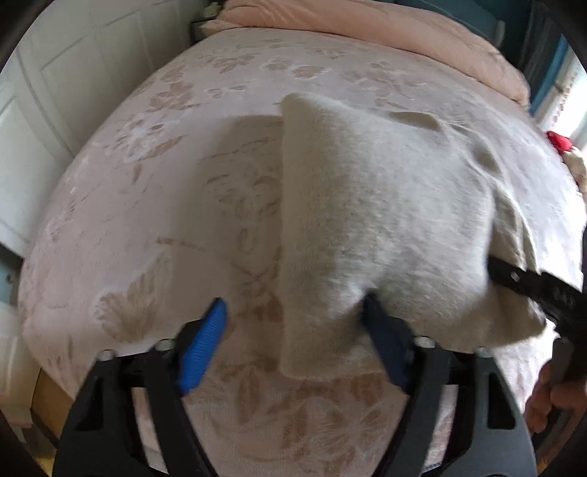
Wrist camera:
1. Checking: how far is the surface at (370, 400) from the surface at (129, 182), in cm? A rough figure will do.
31
2. what is distance of the surface at (179, 207) to the camera
Report lengths in cm. A rough figure will do.
19
3. Compute the norm of the vector from the surface at (172, 238) to the surface at (196, 324). Report lengths in cm. A rough figure will do.
11
4. Which sits closer to the camera, the surface at (370, 400) or the surface at (129, 182), in this frame?
surface at (370, 400)
5. How much larger is the depth of the surface at (172, 238) than that of the surface at (196, 324), in cm? A rough figure will do.
9
